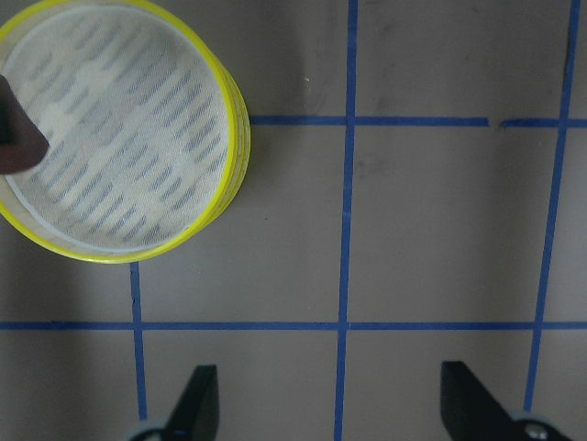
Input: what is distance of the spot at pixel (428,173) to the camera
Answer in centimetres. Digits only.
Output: 47.8
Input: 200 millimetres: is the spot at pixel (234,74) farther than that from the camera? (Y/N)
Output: Y
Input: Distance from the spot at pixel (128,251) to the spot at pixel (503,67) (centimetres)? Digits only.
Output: 42.8
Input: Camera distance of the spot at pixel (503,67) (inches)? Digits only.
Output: 18.0
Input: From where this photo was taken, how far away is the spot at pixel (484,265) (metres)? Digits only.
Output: 0.500
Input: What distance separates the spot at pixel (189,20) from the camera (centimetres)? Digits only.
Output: 44.2
